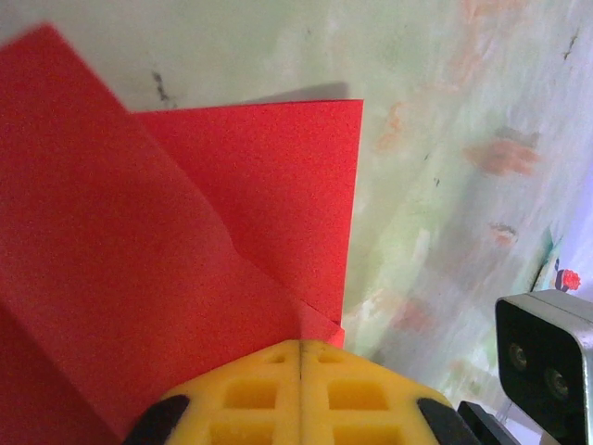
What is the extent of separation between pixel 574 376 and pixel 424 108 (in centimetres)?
9.4

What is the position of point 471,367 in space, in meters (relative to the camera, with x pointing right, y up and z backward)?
(0.134, -0.111, -0.277)

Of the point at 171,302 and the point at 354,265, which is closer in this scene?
the point at 171,302

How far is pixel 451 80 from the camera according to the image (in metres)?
0.119

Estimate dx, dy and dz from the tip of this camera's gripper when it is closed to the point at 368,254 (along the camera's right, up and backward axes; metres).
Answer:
(0.020, 0.020, -0.014)

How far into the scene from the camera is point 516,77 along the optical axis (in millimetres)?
167

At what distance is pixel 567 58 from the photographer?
0.759 ft

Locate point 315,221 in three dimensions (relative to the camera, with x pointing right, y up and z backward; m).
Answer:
(0.004, 0.000, -0.081)

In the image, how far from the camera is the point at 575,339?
0.107 m

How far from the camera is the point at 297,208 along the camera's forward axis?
3.01 inches

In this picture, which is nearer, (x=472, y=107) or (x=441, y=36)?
(x=441, y=36)

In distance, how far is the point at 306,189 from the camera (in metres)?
0.077

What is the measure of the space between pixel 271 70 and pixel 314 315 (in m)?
0.057

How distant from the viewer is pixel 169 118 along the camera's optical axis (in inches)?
2.10

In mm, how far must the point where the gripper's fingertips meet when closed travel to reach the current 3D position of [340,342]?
18

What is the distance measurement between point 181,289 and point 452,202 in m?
0.123

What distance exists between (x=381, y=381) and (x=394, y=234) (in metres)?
0.058

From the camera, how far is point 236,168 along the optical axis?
0.209ft

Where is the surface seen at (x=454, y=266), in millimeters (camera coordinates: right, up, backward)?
(76, -21, -175)

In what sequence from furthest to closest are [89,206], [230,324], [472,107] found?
[472,107] → [230,324] → [89,206]

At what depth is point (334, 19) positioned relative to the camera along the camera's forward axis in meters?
0.073

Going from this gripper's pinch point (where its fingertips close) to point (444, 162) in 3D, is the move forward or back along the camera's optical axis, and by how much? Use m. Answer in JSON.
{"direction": "forward", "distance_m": 0.037}

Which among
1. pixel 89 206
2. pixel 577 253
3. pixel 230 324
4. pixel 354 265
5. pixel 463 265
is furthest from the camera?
pixel 577 253

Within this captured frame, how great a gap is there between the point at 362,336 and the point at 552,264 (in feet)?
1.293

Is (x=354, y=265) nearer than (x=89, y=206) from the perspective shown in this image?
No

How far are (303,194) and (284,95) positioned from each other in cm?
2.0

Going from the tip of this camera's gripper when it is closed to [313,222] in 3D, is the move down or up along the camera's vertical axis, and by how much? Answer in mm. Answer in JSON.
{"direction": "up", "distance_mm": 30}
